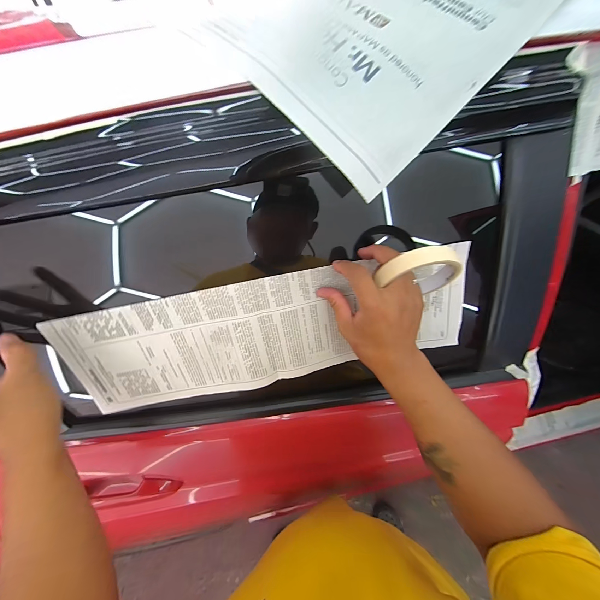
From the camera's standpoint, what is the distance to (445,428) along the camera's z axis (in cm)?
29.2

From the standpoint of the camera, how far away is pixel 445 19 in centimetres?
25.5

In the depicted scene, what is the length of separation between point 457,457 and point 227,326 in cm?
30.7

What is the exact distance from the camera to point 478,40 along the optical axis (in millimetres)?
247

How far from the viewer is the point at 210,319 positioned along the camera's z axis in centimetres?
33.6

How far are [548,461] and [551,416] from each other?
0.430 metres

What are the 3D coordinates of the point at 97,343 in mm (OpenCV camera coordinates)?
(-264, 56, 340)

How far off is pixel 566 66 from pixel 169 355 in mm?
552

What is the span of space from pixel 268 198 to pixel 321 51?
35.8 centimetres

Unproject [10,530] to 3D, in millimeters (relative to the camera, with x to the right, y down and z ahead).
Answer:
(-286, 227, 257)

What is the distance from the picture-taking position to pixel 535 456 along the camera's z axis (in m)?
1.297

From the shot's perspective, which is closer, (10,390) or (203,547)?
(10,390)

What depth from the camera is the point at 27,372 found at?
274 mm

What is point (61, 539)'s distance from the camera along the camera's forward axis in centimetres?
28.2

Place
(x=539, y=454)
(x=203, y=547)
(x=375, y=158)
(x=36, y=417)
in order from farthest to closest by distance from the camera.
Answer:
(x=539, y=454) > (x=203, y=547) > (x=36, y=417) > (x=375, y=158)

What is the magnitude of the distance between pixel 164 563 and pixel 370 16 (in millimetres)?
1756

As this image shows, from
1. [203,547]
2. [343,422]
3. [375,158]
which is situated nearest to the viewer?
[375,158]

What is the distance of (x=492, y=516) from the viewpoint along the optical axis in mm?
272

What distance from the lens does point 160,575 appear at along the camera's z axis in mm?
1089

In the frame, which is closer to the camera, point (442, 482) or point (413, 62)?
point (413, 62)

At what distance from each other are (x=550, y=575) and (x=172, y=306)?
0.450 m

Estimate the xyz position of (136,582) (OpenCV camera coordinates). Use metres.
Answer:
(-0.687, 1.183, 1.093)

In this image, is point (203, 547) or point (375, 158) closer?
point (375, 158)
